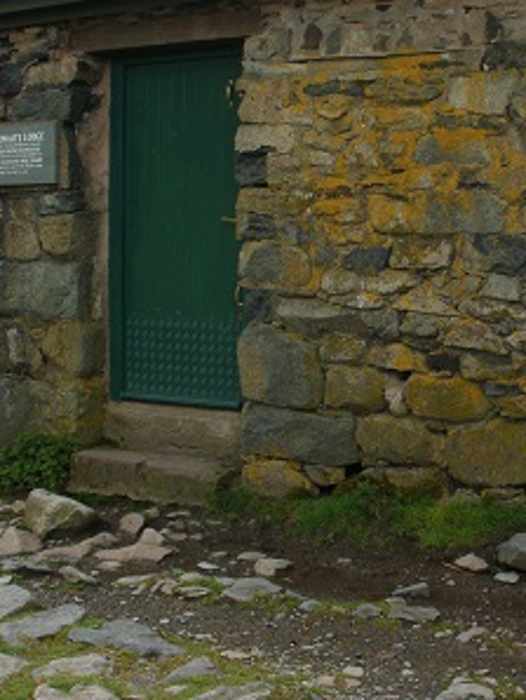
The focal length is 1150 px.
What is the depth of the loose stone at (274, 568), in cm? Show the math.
Opposite edges: (254, 563), (288, 568)
True span ≈ 17.5 cm
Span in pixels = √((288 − 254)² + (568 − 563)²) = 34 px
Distance = focal length × true span / span in pixels = 1150 × 17.5 / 34 = 591.9 cm
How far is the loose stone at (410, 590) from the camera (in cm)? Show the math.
Opposite edges: (390, 595), (430, 590)
True span ≈ 19.0 cm
Span in pixels = √((430 − 390)² + (595 − 590)²) = 40 px
Distance = focal length × true span / span in pixels = 1150 × 19.0 / 40 = 546.2 cm
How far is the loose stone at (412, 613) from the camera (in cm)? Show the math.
Opposite edges: (387, 610), (439, 616)
True span ≈ 23.0 cm
Span in pixels = √((439 − 387)² + (616 − 610)²) = 52 px
Distance = focal length × true span / span in pixels = 1150 × 23.0 / 52 = 508.7 cm
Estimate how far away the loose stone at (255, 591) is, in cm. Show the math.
Opposite edges: (222, 591), (281, 588)
True span ≈ 27.9 cm
Span in pixels = √((281 − 222)² + (591 − 588)²) = 59 px
Distance = focal length × true span / span in pixels = 1150 × 27.9 / 59 = 543.8 cm
